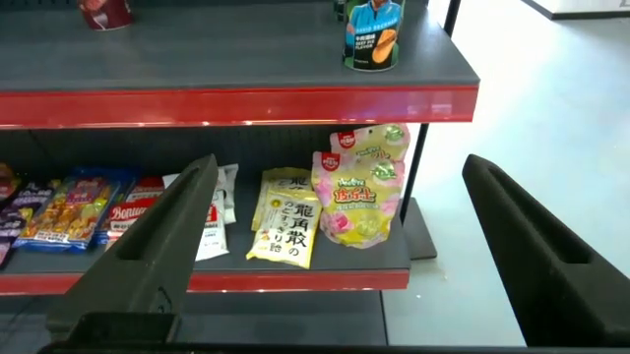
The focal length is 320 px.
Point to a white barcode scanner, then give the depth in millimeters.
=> I don't see the white barcode scanner anywhere in the frame.
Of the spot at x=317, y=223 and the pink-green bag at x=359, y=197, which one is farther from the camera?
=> My answer is the spot at x=317, y=223.
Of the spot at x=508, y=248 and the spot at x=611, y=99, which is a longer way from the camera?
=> The spot at x=611, y=99 sits farther back.
